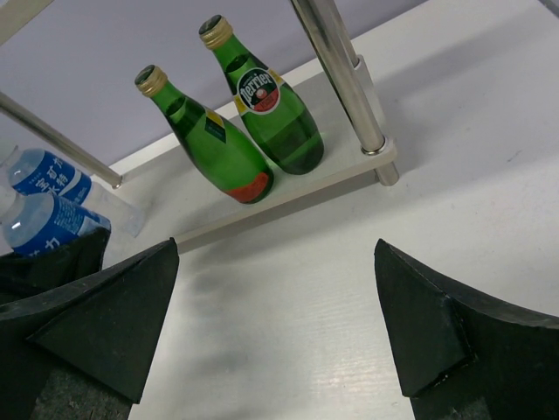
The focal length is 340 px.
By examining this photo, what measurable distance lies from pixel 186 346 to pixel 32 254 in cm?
21.9

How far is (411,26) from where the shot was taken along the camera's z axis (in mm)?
549

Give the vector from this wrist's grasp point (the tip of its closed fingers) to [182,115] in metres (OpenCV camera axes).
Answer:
(-0.095, -0.108, 0.184)

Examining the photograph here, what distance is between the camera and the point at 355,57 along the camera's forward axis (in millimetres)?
451

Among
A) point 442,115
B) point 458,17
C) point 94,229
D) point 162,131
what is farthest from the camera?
point 162,131

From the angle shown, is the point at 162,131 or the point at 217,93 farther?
the point at 162,131

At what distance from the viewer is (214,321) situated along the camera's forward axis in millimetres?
445

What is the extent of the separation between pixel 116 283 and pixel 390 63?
53.6 cm

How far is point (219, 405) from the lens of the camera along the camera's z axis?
0.381m

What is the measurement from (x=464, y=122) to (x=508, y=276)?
195 millimetres

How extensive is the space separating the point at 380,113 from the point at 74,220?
13.22 inches

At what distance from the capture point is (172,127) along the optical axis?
34.6 centimetres

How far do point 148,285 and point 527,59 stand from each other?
1.608 ft

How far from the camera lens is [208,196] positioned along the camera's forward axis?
1.566 feet

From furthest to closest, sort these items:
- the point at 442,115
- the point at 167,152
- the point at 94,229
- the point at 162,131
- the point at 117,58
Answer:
the point at 162,131, the point at 117,58, the point at 167,152, the point at 442,115, the point at 94,229

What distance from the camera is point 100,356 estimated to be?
0.298ft

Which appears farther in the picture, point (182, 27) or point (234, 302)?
point (182, 27)

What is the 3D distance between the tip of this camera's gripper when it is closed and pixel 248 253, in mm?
331

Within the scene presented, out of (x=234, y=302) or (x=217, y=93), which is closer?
(x=234, y=302)

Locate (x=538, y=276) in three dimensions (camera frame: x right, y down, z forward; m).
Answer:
(0.217, 0.059, 0.294)

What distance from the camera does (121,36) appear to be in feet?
2.001

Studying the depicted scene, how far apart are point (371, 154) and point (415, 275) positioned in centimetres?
28.0

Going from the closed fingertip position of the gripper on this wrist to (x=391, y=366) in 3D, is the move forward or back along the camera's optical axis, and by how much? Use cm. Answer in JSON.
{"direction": "forward", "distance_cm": 16.7}

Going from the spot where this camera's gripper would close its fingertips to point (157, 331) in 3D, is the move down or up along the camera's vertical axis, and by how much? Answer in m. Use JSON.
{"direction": "down", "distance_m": 0.028}

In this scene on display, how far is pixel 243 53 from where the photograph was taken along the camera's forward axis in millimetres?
312

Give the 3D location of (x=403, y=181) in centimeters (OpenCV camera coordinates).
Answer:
(13.8, -3.2, 40.9)

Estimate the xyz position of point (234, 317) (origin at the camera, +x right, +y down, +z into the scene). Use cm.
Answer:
(-6.6, 13.7, 43.2)
